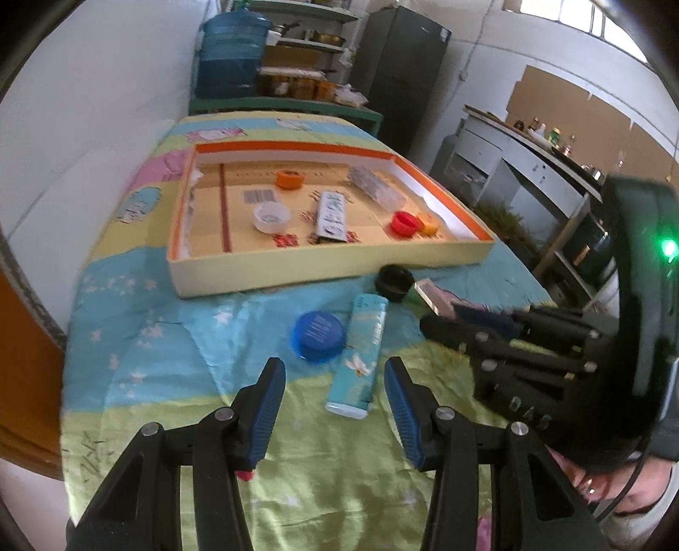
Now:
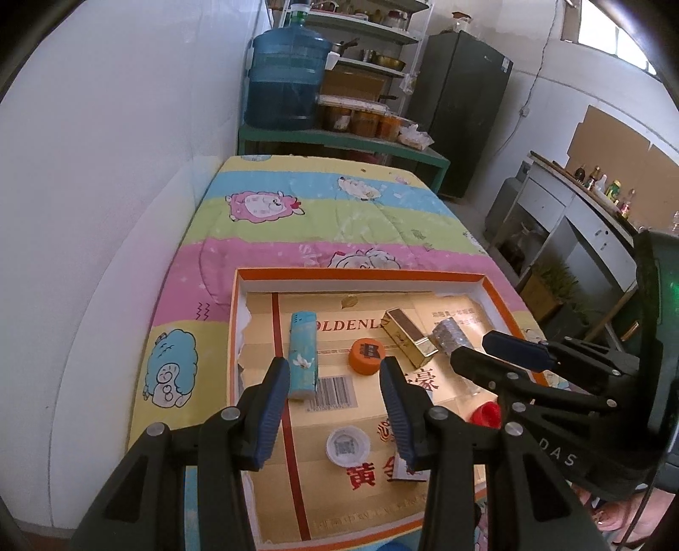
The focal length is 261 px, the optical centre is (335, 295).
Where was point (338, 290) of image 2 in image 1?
[270, 159]
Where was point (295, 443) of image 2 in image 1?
[230, 221]
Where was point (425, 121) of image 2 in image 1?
[364, 89]
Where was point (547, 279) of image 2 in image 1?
[491, 217]
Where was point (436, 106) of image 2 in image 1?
[374, 75]
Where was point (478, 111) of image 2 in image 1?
[416, 78]
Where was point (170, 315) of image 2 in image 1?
[141, 183]
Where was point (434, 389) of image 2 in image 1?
[349, 202]
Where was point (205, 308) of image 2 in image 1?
[168, 176]
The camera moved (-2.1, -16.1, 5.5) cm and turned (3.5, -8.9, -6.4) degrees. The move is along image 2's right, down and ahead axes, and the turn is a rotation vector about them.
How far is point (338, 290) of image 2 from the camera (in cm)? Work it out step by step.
In image 1: (270, 159)
Lens distortion: too large to triangulate
Depth by eye ≈ 26.9 cm
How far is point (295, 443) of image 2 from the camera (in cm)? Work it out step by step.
In image 1: (230, 221)
Lens distortion: too large to triangulate
Depth by eye ≈ 16.1 cm
